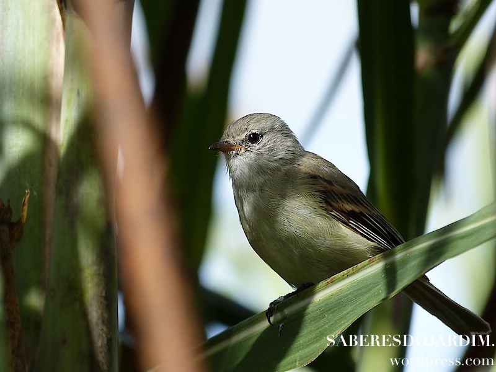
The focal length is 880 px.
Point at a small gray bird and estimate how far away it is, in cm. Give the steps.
Pixel: (312, 215)
Edge pixels: (221, 141), (469, 334)
Size in pixels = √((469 - 221)² + (334 - 141)²) = 314 px
True size ≈ 10.8 cm
Depth = focal length · true size / size in pixels = 880 · 10.8 / 314 = 30.3 cm
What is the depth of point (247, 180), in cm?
31.2
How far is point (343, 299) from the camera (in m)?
0.211
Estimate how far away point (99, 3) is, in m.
0.150
